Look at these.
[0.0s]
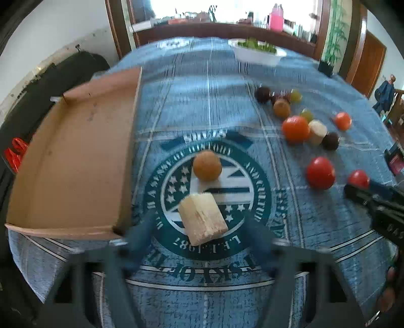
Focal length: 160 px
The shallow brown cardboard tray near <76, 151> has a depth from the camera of 16.7 cm.
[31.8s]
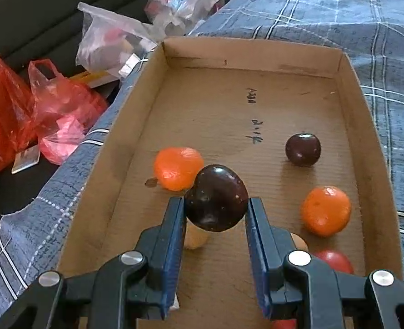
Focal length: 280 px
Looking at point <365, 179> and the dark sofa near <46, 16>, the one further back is the dark sofa near <46, 16>.
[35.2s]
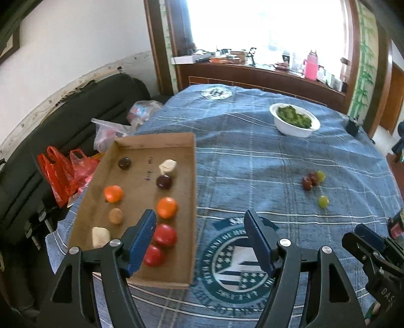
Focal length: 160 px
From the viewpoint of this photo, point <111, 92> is 92.3 cm away.
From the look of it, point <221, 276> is 17.3 cm from the camera.
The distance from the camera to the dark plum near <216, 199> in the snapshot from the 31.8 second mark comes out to 11.1 cm.
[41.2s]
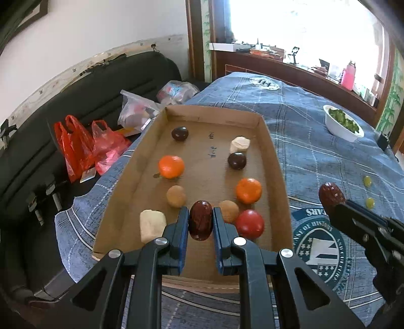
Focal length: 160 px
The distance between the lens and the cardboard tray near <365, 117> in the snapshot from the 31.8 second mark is 20.5 cm.
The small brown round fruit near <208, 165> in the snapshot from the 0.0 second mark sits 13.3 cm from the camera.
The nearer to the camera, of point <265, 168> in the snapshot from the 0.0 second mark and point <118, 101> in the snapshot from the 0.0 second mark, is point <265, 168> in the snapshot from the 0.0 second mark.
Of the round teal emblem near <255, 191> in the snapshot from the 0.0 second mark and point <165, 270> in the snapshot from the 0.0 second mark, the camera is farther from the round teal emblem near <255, 191> in the snapshot from the 0.0 second mark.
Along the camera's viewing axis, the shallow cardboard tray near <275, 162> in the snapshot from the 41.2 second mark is 21.0 cm out.
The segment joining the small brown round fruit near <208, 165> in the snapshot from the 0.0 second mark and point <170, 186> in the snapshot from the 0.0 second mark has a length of 3.9 cm.
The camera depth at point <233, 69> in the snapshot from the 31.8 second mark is 29.6 cm.
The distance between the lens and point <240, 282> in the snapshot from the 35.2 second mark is 16.4 cm.
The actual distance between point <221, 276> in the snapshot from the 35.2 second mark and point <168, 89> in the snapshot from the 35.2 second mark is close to 153.6 cm.
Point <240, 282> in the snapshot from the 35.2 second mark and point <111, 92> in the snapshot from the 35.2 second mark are 127.4 cm apart.
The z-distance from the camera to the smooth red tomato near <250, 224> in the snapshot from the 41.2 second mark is 15.3 cm.
